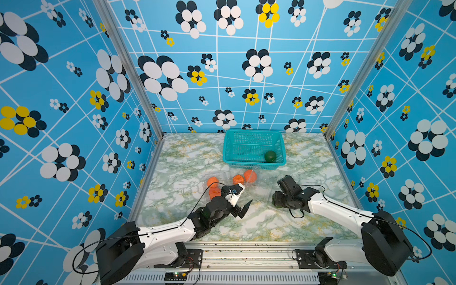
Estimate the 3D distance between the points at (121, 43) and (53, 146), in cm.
54.2
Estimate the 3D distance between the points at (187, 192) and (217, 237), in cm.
28.5
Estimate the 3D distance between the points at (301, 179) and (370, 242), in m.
0.589
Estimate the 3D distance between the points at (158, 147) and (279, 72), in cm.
90.2
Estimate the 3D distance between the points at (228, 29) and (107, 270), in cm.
94.7
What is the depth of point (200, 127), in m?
1.226
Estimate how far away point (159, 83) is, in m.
0.974
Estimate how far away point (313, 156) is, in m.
1.109
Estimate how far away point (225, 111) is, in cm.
113.4
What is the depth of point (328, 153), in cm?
112.6
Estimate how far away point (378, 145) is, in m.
0.836
